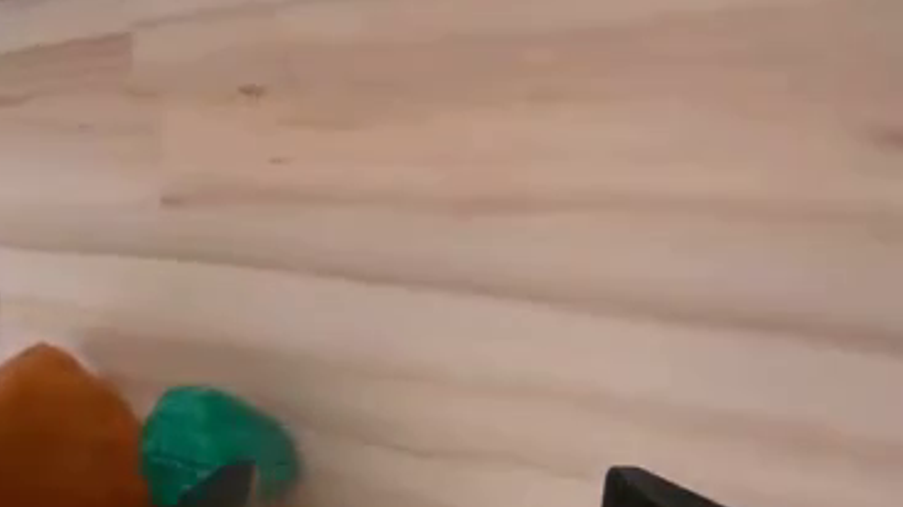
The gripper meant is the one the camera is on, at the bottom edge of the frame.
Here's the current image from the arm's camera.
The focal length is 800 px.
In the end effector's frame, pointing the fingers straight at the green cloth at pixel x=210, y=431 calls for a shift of 6.0 centimetres to the left and 6.1 centimetres down.
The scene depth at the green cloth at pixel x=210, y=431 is 27.2 centimetres.
